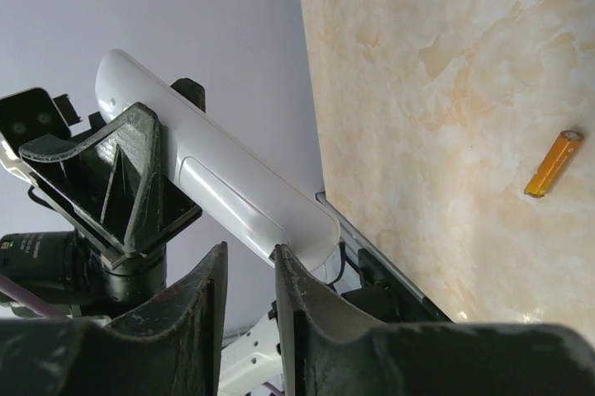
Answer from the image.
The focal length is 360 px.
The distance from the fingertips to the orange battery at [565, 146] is eighteen centimetres.
